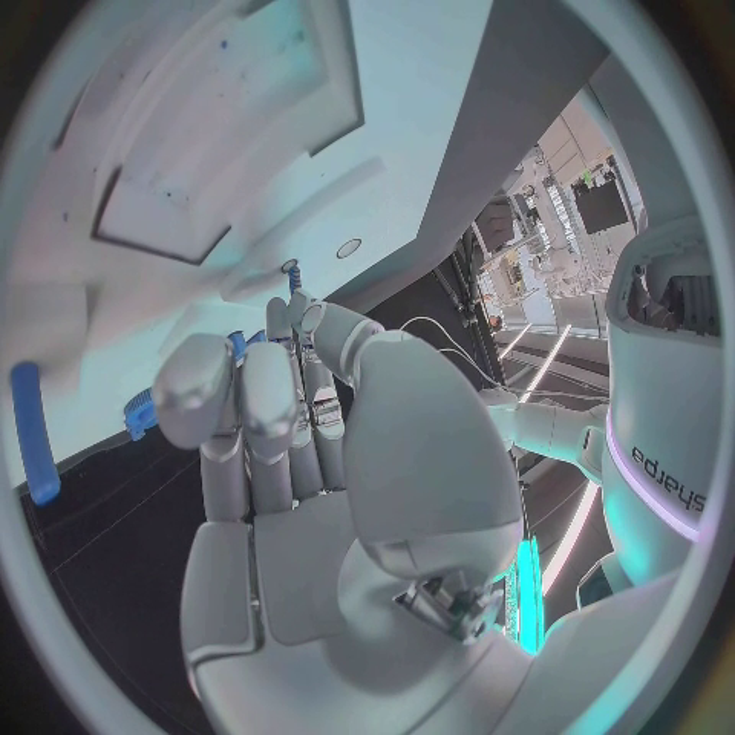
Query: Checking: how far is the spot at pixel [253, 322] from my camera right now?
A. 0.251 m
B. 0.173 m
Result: B. 0.173 m
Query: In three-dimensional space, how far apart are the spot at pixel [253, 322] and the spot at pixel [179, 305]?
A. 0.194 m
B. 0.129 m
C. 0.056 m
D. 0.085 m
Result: D. 0.085 m
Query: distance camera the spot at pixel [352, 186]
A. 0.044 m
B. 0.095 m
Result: B. 0.095 m
